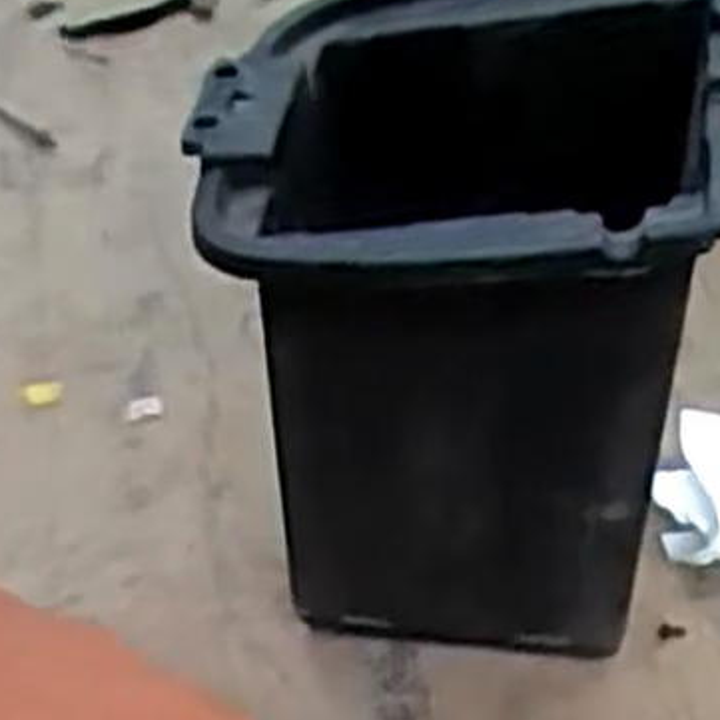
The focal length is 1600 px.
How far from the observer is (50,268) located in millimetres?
1168

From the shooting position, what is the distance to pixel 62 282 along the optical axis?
1.158 metres

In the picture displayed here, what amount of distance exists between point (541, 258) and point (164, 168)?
56.3cm

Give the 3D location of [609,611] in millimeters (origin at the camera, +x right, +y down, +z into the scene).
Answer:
(136, 137, 859)

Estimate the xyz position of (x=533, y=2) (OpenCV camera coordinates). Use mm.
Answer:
(88, -180, 818)

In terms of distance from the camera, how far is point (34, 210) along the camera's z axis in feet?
3.909

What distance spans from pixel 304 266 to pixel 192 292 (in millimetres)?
480

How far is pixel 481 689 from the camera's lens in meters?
0.885

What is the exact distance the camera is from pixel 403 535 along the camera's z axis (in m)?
0.821

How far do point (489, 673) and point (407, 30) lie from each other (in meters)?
0.353

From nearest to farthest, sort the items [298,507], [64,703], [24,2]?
[64,703], [298,507], [24,2]

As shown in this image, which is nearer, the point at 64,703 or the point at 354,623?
the point at 64,703

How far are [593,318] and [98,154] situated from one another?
612mm

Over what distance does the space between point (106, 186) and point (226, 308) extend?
0.481 feet

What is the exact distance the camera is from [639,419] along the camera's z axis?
2.432 ft

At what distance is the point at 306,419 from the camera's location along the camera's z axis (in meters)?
0.774

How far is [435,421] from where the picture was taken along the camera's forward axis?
0.753 m

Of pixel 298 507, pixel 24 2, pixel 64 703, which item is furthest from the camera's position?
pixel 24 2

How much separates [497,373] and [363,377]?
2.51 inches

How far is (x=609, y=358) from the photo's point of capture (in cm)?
70.5

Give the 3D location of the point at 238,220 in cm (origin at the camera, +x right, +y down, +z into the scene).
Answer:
(-5.2, -6.0, 71.2)
